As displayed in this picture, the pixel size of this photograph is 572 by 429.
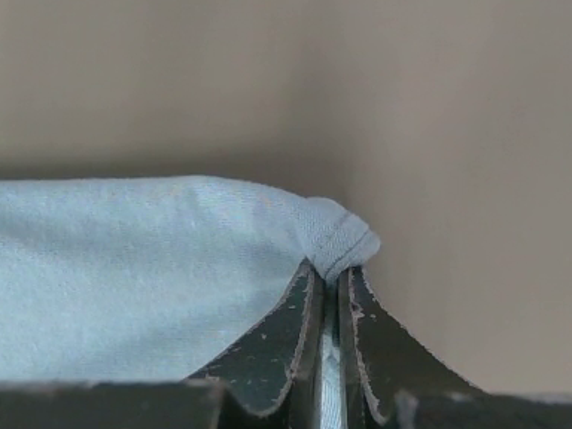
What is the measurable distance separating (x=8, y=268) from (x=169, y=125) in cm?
5.4

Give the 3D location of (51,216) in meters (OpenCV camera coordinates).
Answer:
(-0.059, 0.000, 0.153)

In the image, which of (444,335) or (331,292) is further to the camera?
(444,335)

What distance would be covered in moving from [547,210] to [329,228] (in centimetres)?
6.8

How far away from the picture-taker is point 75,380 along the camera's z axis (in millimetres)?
165

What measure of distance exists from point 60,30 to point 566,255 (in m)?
0.15

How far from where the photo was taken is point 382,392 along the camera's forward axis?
0.07 m

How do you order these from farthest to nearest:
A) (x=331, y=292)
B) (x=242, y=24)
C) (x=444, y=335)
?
(x=444, y=335) → (x=242, y=24) → (x=331, y=292)

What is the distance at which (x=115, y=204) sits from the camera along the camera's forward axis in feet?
0.50

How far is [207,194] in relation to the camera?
0.15 meters

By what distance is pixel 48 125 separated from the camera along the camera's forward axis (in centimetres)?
15.5

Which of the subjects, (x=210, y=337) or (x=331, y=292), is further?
(x=210, y=337)

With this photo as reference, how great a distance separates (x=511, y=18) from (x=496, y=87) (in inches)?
0.75

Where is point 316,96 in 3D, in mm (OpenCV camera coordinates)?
(8, -32, 155)

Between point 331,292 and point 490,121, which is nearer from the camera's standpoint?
point 331,292

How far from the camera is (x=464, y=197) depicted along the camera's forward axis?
0.16m

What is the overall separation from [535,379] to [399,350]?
0.11 meters

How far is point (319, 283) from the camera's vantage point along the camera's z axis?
0.12m

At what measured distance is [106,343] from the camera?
16.1 cm

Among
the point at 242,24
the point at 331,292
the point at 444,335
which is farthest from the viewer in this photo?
the point at 444,335

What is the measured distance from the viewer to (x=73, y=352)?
6.40 inches

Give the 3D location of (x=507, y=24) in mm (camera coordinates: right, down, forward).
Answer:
(60, -52, 152)
